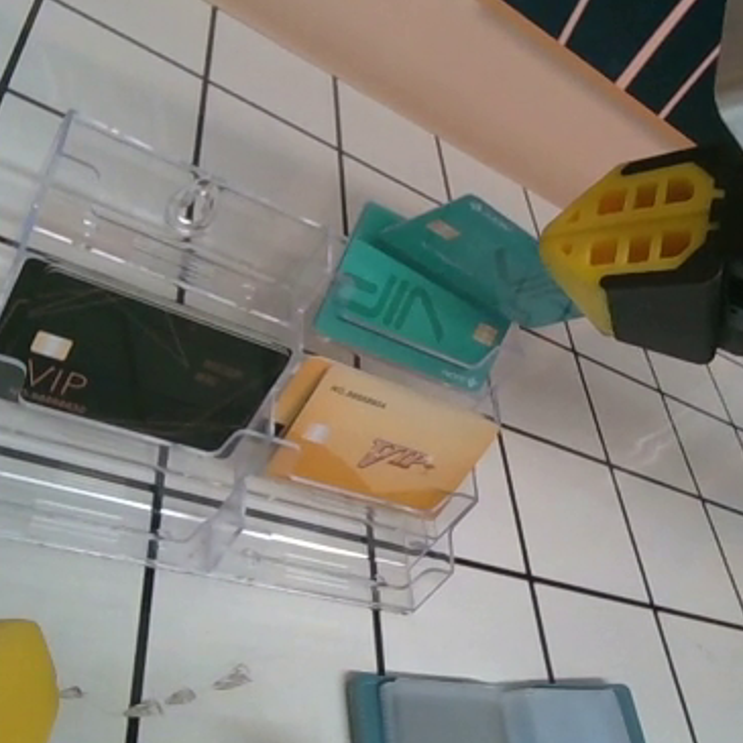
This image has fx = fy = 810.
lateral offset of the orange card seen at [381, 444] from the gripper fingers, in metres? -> left by 0.025 metres
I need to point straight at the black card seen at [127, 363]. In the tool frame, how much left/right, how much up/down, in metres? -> left by 0.108 metres, down by 0.047 metres
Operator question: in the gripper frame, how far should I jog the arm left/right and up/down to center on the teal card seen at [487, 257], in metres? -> right by 0.016 metres, down by 0.029 metres
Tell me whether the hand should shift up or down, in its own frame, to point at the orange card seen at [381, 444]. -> down
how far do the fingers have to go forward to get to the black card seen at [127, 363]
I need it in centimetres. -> 17.5 centimetres
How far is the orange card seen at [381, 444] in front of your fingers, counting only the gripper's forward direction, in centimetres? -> 21.0 centimetres
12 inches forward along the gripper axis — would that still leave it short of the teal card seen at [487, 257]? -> no
